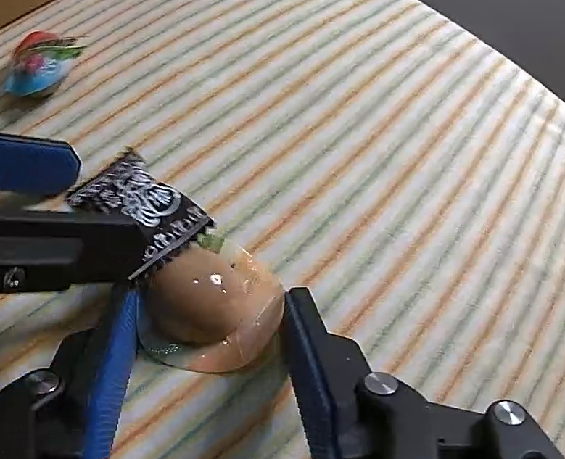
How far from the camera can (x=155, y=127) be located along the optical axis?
0.514 ft

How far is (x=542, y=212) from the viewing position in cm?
16.3

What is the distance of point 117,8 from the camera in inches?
7.54

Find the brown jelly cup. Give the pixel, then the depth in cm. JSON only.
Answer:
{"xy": [213, 308], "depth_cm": 11.7}

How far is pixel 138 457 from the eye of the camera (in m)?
0.10

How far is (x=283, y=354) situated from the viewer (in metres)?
0.12

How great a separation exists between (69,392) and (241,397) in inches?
2.09

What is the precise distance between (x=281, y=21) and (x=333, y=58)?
0.112 ft

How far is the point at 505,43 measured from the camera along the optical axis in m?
0.50

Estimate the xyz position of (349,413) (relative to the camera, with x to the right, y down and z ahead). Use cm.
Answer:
(1.3, 3.5, 7.9)

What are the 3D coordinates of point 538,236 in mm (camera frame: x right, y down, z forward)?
(102, 5, 157)

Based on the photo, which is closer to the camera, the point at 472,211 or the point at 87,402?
the point at 87,402

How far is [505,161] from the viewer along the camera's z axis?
17.3 cm

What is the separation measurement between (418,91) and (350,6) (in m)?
0.07

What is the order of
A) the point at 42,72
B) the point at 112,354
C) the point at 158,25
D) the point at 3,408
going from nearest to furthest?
the point at 3,408 < the point at 112,354 < the point at 42,72 < the point at 158,25

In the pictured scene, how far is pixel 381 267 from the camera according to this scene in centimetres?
14.2

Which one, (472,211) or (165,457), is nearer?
(165,457)

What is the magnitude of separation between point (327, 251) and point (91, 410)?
0.295 ft
